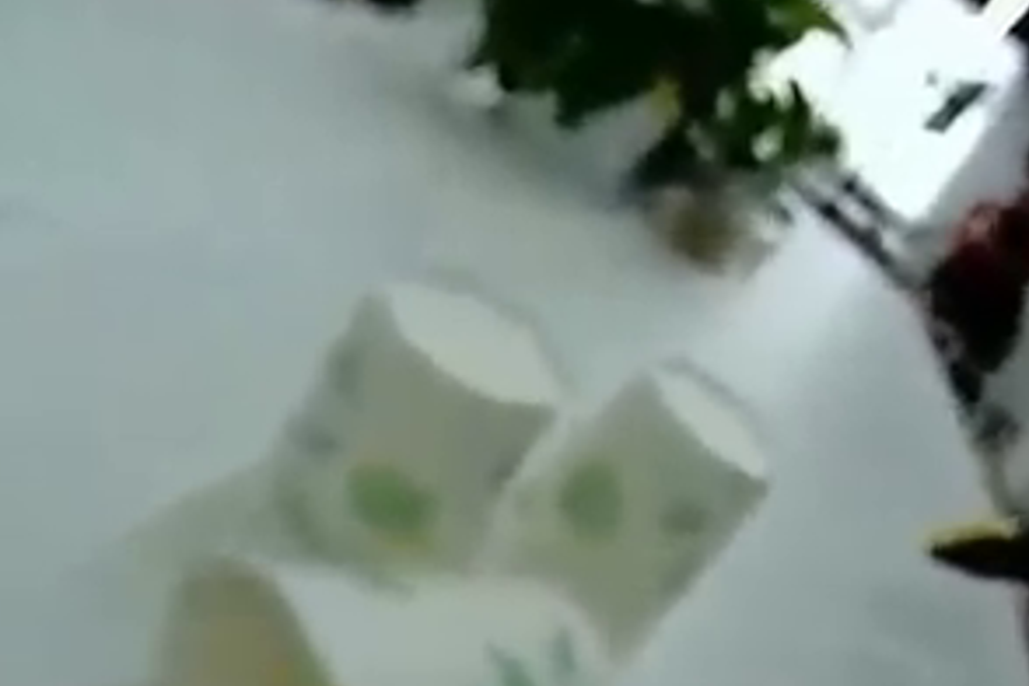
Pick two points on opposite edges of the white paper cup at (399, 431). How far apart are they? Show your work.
Physical span ≈ 4.9 cm
Edges: (318, 385), (501, 489)
Span in pixels = √((501 − 318)² + (489 − 385)²) = 210 px
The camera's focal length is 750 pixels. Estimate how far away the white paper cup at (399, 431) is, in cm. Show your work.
Depth = focal length × physical span ÷ span in pixels = 750 × 4.9 ÷ 210 = 17.5 cm
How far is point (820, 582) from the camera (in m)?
0.353
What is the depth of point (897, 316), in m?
1.245
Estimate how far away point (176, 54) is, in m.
0.454
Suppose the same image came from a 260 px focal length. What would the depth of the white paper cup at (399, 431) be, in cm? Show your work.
Depth = focal length × physical span ÷ span in pixels = 260 × 4.9 ÷ 210 = 6.1 cm
